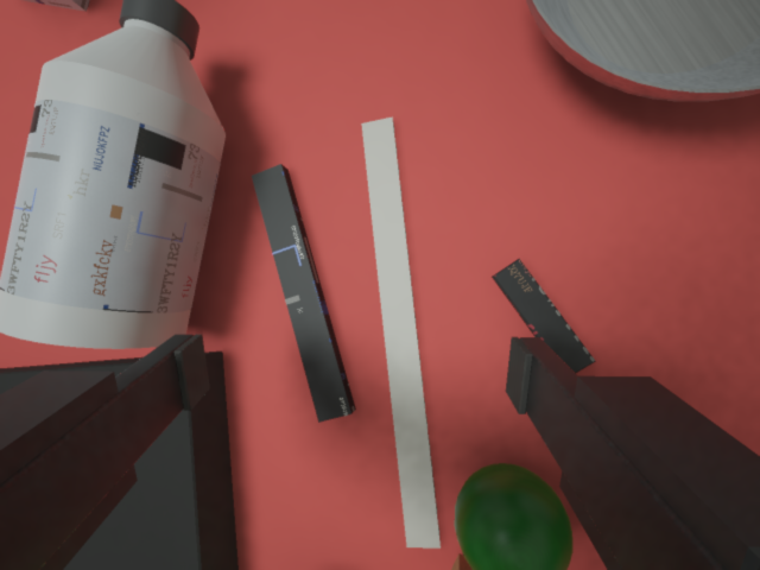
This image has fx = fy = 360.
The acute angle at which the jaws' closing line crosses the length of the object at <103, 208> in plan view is 79°.
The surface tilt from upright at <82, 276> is 58°.
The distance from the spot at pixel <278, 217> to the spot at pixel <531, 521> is 6 inches.
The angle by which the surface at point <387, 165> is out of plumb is 90°.
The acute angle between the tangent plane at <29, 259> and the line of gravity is 88°.
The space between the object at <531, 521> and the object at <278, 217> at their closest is 2 inches.
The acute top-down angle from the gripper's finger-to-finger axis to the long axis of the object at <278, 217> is 73°.
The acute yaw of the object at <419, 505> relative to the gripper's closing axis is 83°.
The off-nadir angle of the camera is 12°.
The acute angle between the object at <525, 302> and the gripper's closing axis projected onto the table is 56°.
